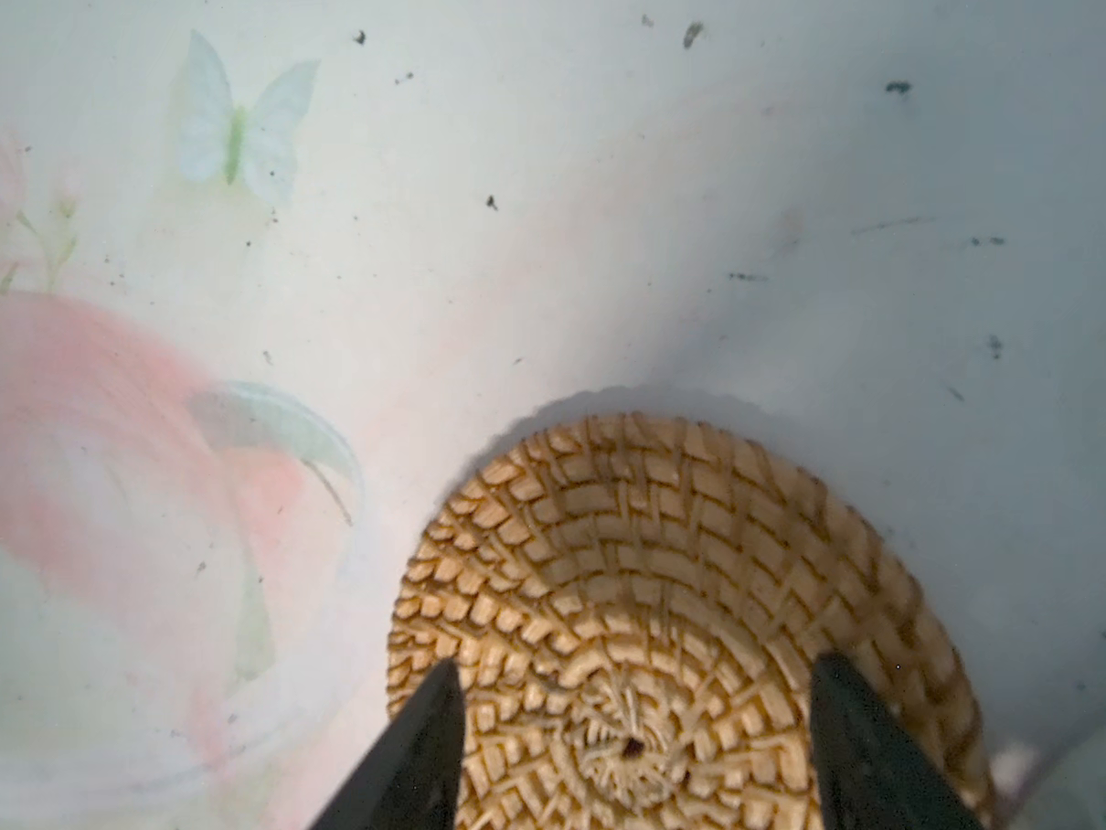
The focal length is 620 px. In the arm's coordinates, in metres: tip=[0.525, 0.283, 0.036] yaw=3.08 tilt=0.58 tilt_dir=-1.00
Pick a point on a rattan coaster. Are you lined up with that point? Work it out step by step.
Rattan coaster: at (666, 579)
Where the gripper would land: (645, 655)
Gap right in the image ≈ 0.004 m
Gap up in the image ≈ 0.012 m
Image right, in the arm's axes = (cos(yaw), sin(yaw)) = (cos(3.08), sin(3.08)) = (-0.998, 0.062)
Image up, in the arm's axes = (-sin(yaw), cos(yaw)) = (-0.062, -0.998)
Move = gap right × image right + gap up × image up = 0.004 × (-0.998, 0.062) + 0.012 × (-0.062, -0.998) = (-0.005, -0.012) m
Goal = tip + move = (0.525, 0.283) + (-0.005, -0.012) = (0.520, 0.271) m
Distance to move = √((-0.005)² + (-0.012)²) = 0.013 m
Lined up (within 0.02 m)? 0.013 < 0.02, so yes
